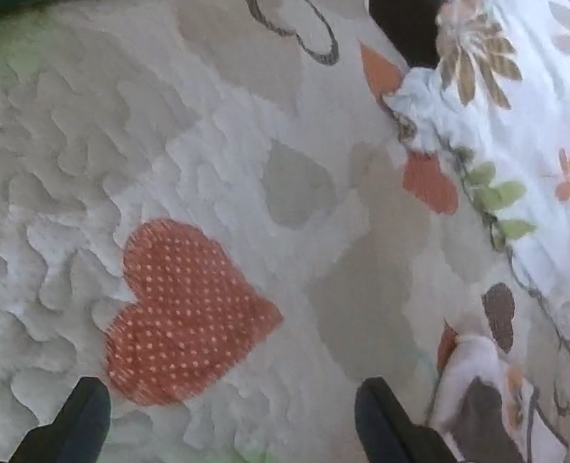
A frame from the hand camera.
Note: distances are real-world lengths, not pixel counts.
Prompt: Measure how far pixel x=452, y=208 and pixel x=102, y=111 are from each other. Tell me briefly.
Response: Around 13.9 inches.

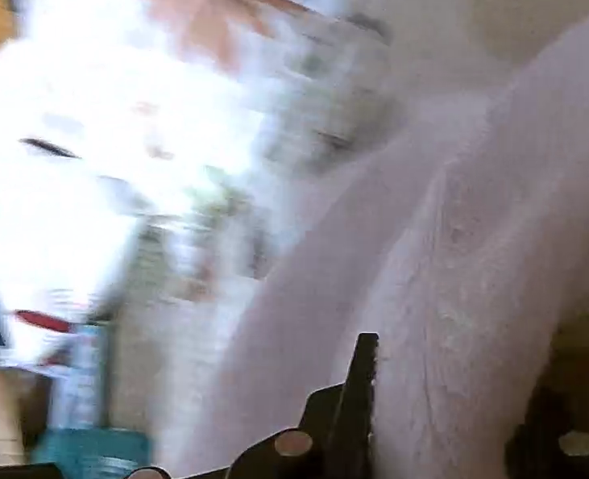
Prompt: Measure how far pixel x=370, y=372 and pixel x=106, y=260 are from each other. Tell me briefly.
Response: Around 34.7 inches.

